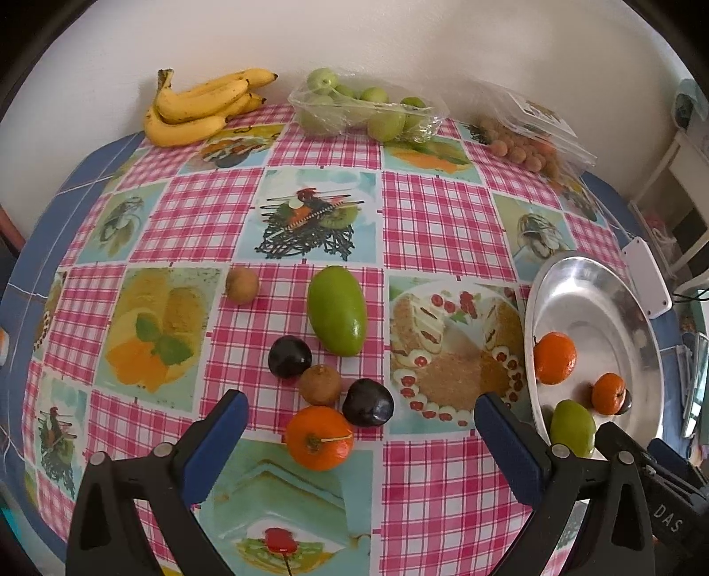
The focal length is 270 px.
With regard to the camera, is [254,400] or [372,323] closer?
[254,400]

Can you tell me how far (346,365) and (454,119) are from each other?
0.416 m

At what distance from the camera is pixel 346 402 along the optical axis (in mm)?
146

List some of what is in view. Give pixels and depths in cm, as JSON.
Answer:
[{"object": "table", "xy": [443, 213], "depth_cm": 23.4}]

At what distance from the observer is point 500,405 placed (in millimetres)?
89

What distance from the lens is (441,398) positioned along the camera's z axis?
0.544 ft

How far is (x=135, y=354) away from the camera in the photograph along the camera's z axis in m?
0.158

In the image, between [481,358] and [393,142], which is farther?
[393,142]

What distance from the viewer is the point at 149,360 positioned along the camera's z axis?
0.517 feet

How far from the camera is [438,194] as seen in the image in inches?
9.66

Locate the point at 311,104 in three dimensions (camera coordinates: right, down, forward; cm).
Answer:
(-5.0, -21.7, 22.2)

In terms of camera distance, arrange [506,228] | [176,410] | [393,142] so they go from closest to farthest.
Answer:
[176,410] < [506,228] < [393,142]

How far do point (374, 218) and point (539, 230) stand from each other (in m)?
0.186

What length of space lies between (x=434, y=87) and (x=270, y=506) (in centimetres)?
51.8

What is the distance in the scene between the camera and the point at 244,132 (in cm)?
28.5

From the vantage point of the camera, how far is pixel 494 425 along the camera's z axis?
86 millimetres

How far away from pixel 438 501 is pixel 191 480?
146mm

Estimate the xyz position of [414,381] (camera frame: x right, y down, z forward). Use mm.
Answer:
(36, 45, 170)
